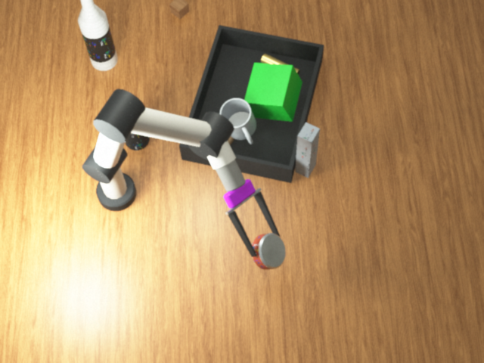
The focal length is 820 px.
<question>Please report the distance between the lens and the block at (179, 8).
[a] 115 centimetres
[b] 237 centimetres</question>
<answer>[b] 237 centimetres</answer>
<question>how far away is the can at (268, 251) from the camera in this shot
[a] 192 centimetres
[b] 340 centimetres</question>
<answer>[a] 192 centimetres</answer>
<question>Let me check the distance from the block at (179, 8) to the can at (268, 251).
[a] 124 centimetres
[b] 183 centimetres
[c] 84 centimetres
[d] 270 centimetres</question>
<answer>[c] 84 centimetres</answer>
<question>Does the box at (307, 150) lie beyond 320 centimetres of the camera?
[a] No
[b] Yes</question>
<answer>[a] No</answer>
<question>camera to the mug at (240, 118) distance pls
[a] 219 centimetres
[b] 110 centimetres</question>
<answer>[a] 219 centimetres</answer>
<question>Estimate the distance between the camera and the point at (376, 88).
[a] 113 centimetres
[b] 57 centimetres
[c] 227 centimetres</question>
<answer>[c] 227 centimetres</answer>
